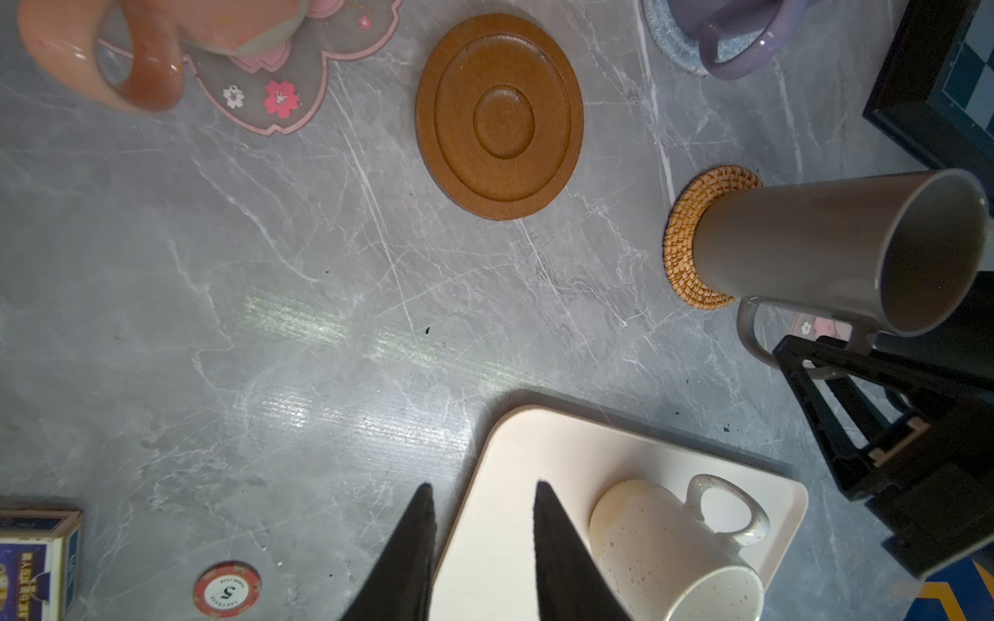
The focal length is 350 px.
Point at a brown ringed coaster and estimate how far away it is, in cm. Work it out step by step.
Position in the image: (500, 115)
Edges: (416, 116), (583, 116)
Apparent span = 583 - 416 = 167 px
Real span ≈ 10.7 cm
Distance from the camera = focal length · real span / apparent span = 350 · 10.7 / 167 = 22.4 cm
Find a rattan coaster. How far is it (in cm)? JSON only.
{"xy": [693, 242], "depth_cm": 27.7}
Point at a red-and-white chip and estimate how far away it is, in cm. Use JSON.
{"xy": [227, 589], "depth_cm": 23.9}
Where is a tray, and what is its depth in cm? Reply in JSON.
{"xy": [538, 445], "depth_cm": 28.1}
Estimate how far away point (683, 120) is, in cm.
26.0
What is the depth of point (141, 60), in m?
0.143
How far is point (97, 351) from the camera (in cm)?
19.5
